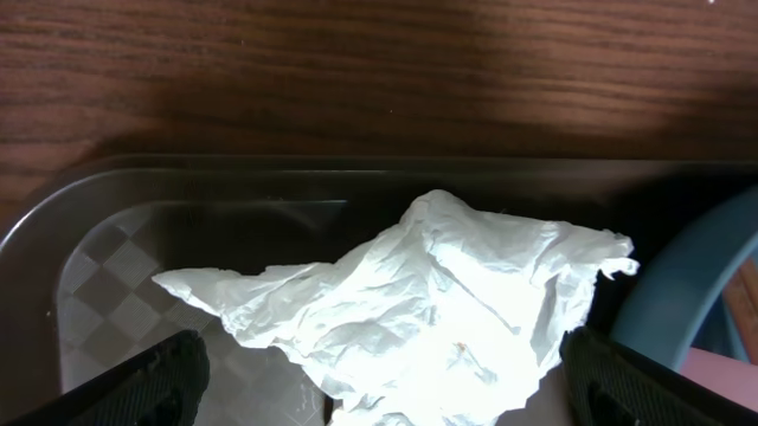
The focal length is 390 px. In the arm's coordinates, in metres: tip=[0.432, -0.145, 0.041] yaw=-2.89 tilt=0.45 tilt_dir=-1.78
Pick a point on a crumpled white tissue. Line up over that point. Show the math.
Crumpled white tissue: at (438, 309)
Spot straight below the gripper: (360, 313)
Offset right in the picture ≈ 0.026 m
Offset up in the picture ≈ 0.001 m
Picture right, in the arm's axes = (cos(yaw), sin(yaw)) = (cos(-2.89), sin(-2.89)) = (-0.969, -0.249)
Picture up, in the arm's axes = (-sin(yaw), cos(yaw)) = (0.249, -0.969)
Move = offset right × picture right + offset up × picture up = 0.026 × (-0.969, -0.249) + 0.001 × (0.249, -0.969) = (-0.025, -0.007) m
Goal = tip + move = (0.432, -0.145) + (-0.025, -0.007) = (0.407, -0.152) m
Length of the move = √((-0.025)² + (-0.007)²) = 0.026 m
Lined up to begin with (within 0.02 m)? 0.026 ≥ 0.02, so no
